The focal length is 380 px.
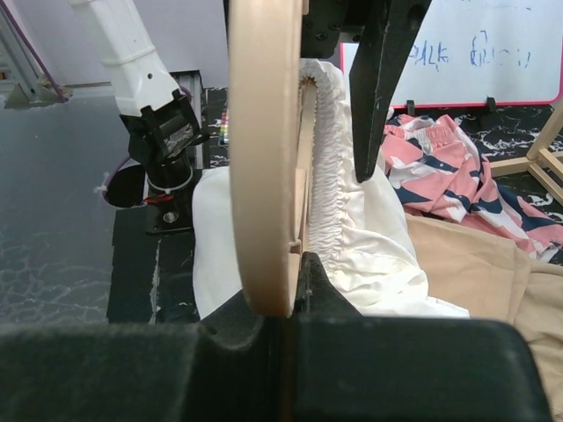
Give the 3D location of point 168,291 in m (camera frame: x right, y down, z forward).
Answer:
(-0.137, 0.099, 0.479)

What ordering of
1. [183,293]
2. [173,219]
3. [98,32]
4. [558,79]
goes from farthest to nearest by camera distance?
1. [558,79]
2. [173,219]
3. [183,293]
4. [98,32]

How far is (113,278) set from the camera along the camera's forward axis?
491 mm

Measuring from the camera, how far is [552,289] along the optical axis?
0.41m

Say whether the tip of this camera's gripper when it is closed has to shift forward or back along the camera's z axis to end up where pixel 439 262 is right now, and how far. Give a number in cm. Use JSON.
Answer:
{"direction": "forward", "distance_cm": 29.1}

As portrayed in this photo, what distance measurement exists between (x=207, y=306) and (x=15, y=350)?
1.436ft

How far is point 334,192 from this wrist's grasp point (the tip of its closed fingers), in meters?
0.06

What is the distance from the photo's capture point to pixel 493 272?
423 mm

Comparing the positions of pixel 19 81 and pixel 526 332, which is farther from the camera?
pixel 19 81

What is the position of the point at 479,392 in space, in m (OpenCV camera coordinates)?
(0.016, 0.014, 0.029)

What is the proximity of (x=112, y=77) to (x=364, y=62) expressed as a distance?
37.0 cm

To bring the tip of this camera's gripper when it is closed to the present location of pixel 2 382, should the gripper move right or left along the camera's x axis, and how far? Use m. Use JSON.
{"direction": "left", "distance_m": 0.027}

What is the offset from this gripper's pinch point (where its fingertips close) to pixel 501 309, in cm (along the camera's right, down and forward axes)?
(23.9, 8.9, 25.0)

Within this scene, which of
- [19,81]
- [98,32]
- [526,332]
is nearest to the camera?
[526,332]

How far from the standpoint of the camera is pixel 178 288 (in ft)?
1.58

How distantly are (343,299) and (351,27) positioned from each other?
17.1 cm

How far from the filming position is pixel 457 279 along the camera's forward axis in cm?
42.8

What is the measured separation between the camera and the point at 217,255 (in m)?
0.49

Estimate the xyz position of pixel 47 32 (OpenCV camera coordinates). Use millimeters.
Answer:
(-405, -312, 698)

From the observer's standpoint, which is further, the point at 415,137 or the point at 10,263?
the point at 415,137

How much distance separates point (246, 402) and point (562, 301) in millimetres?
478

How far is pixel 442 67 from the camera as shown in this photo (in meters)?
0.68

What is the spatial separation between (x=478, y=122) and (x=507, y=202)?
235mm

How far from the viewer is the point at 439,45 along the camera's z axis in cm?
67.5

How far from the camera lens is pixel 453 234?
17.97 inches

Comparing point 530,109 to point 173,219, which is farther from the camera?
point 530,109
